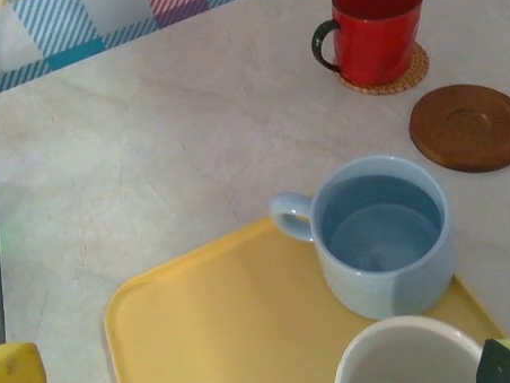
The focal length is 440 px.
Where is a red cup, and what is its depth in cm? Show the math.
Position in the image: (376, 3)
Endpoints: (331, 19), (414, 35)
Span in pixels = √((414 − 331)² + (35 − 19)²) = 85 px
Real span ≈ 8.4 cm
Depth = focal length × real span ÷ span in pixels = 440 × 8.4 ÷ 85 = 43.5 cm
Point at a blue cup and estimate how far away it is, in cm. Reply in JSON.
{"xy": [378, 224], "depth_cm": 37.0}
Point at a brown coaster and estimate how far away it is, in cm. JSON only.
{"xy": [466, 127], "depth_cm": 43.2}
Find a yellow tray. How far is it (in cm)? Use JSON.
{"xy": [228, 337], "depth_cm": 35.2}
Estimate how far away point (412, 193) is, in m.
0.33
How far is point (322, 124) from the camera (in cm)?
47.3
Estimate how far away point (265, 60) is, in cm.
55.1
